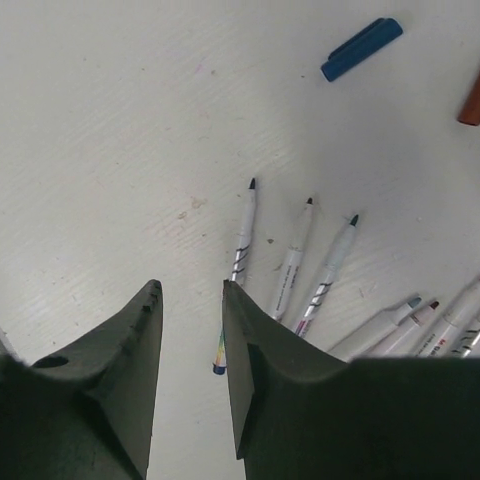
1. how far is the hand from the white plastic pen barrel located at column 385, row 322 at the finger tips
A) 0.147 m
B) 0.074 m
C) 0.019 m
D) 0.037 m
A
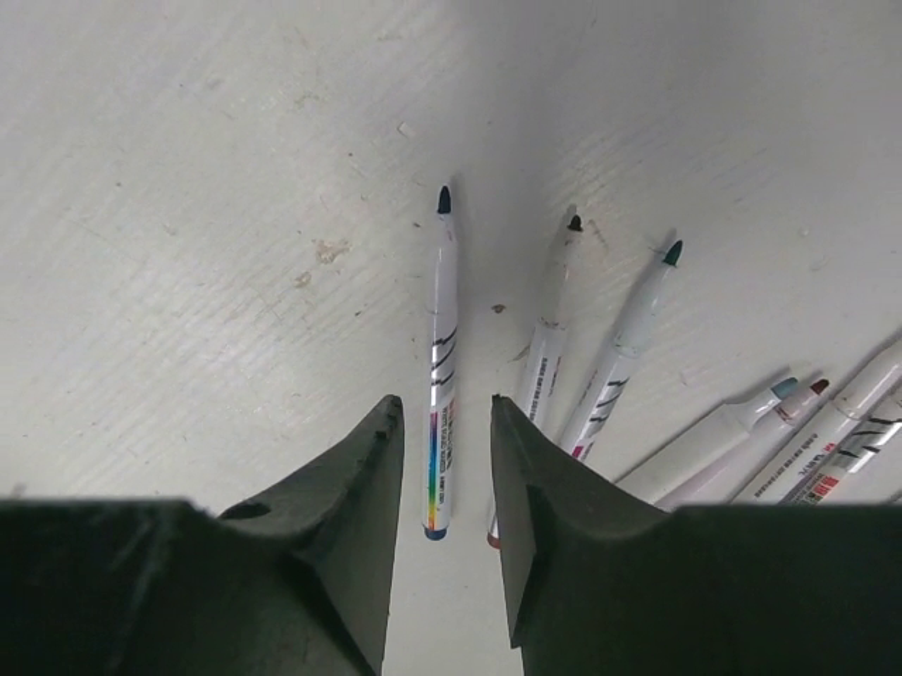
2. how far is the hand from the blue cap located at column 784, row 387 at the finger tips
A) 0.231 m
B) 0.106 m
B
